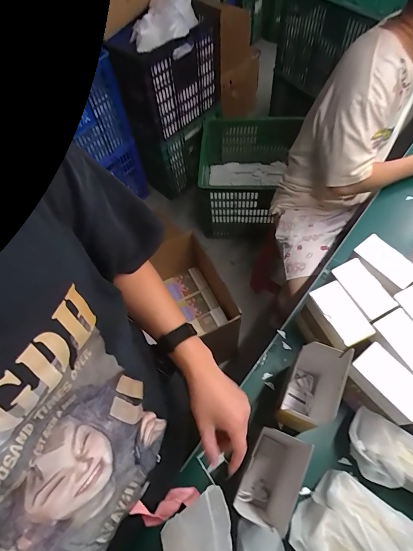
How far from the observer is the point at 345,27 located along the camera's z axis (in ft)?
4.287

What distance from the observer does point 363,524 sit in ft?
1.586

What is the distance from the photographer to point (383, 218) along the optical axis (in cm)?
96.8

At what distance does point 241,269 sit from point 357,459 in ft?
3.540

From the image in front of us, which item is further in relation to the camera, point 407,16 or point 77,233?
point 407,16

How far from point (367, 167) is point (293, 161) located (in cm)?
26.3

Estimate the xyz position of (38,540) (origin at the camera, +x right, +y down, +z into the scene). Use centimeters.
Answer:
(-14.9, 23.6, 28.7)

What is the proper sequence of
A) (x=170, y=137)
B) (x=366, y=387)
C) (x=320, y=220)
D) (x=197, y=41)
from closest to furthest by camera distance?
1. (x=366, y=387)
2. (x=320, y=220)
3. (x=197, y=41)
4. (x=170, y=137)

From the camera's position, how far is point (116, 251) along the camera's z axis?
0.409 m

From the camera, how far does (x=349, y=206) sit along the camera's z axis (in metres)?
1.075

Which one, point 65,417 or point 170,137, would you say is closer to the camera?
point 65,417

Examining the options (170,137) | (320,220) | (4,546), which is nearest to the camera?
(4,546)

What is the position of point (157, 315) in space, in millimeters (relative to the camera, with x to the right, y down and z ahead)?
(-72, 59, 475)

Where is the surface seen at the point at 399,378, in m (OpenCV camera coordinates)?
(0.327, 0.174, 0.547)

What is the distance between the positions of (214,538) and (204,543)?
0.65 inches

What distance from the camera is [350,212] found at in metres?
1.096

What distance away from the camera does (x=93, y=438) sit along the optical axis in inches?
12.68

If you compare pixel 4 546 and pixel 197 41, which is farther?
pixel 197 41

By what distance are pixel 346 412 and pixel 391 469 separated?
151 mm

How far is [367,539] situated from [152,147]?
161.6 centimetres

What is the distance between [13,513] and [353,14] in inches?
68.42

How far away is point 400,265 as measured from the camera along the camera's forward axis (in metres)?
0.646

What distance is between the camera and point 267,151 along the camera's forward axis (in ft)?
5.634
